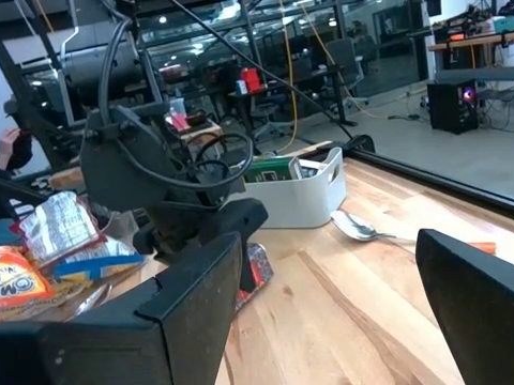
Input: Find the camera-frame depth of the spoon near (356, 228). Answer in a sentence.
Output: In camera coordinates, the spoon near (356, 228) has a depth of 18.4 inches.
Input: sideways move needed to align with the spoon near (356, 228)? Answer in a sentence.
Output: With respect to the gripper tips, the lateral displacement of the spoon near (356, 228) is 2.3 inches to the right.
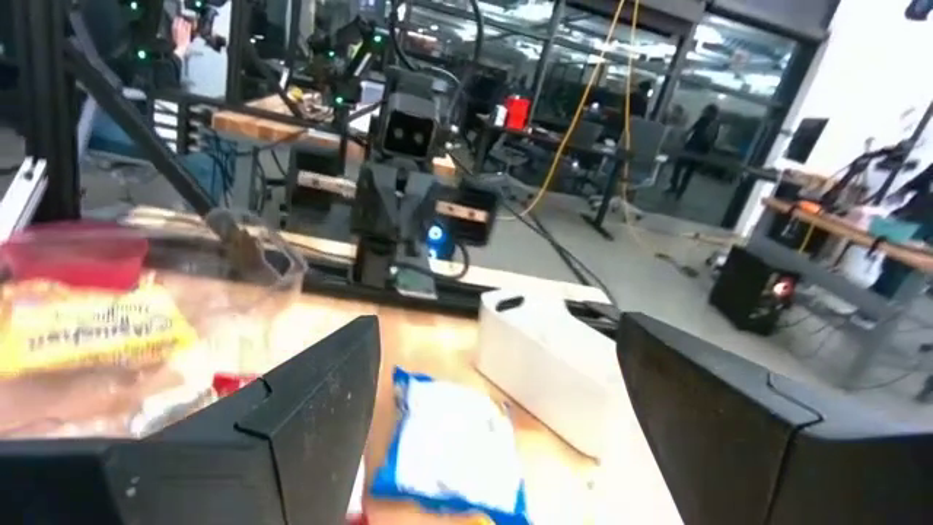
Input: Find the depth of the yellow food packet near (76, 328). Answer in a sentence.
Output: In camera coordinates, the yellow food packet near (76, 328) has a depth of 13.6 inches.
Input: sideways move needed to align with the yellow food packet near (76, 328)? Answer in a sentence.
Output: With respect to the gripper tips, the lateral displacement of the yellow food packet near (76, 328) is 11.7 inches to the left.
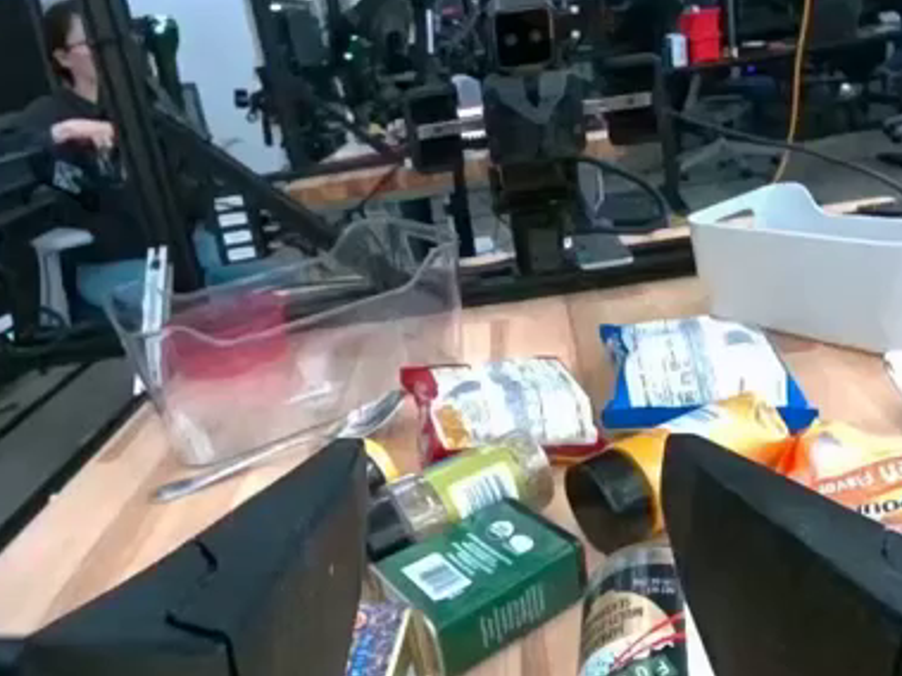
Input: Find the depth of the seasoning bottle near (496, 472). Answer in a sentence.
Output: In camera coordinates, the seasoning bottle near (496, 472) has a depth of 15.4 inches.
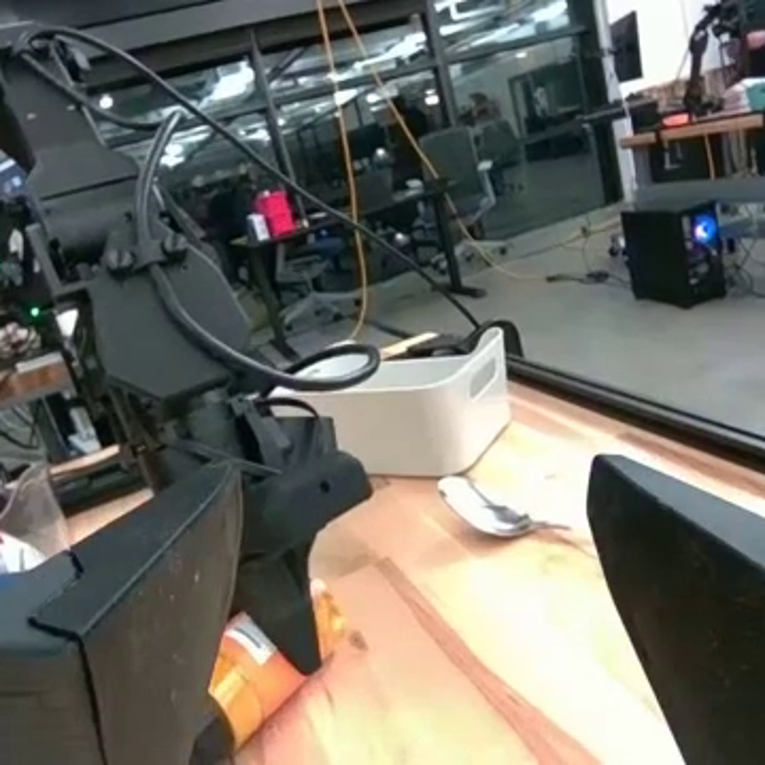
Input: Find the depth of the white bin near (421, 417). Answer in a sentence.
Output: In camera coordinates, the white bin near (421, 417) has a depth of 21.2 inches.
